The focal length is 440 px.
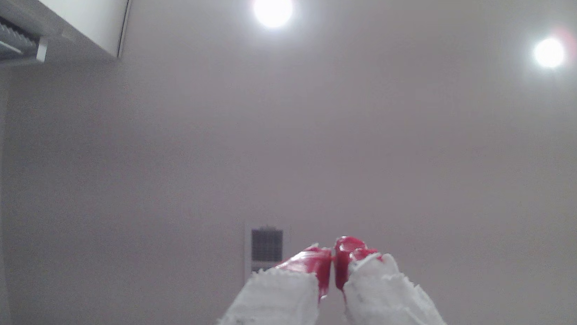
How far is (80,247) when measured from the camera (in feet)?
4.184

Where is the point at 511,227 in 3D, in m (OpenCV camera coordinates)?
(0.757, 0.221, 1.292)

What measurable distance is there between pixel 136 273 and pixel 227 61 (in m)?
0.734

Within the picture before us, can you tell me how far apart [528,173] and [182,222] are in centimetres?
116.8

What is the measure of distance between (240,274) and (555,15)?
5.078 ft

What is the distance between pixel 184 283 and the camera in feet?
4.181

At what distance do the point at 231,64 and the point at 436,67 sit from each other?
0.657 metres

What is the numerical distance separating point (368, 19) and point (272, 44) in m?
0.321

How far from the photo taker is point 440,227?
1.291 meters

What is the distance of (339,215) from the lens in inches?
50.84

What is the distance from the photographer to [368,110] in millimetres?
1307

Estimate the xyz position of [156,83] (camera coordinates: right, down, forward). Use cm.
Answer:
(-41.8, -24.9, 130.6)

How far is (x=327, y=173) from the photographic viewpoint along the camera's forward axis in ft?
4.258

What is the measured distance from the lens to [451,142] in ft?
4.282

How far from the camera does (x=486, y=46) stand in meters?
1.323

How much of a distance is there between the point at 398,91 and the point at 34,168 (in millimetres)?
1269

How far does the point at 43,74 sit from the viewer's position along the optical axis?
130.4 centimetres

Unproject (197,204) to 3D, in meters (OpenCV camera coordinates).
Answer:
(-0.275, 0.128, 1.289)
